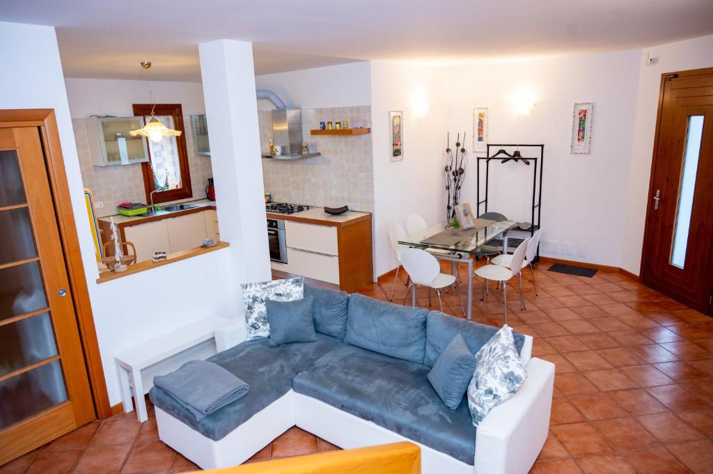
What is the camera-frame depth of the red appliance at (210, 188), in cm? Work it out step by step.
Edge pixels: (209, 178), (211, 201)
Actual size across the line of sight ≈ 35.3 cm
Apparent size = √((211 − 209)² + (201 − 178)²) = 23 px
Focal length ≈ 470 px
Depth = focal length × actual size ÷ apparent size = 470 × 35.3 ÷ 23 = 721.3 cm
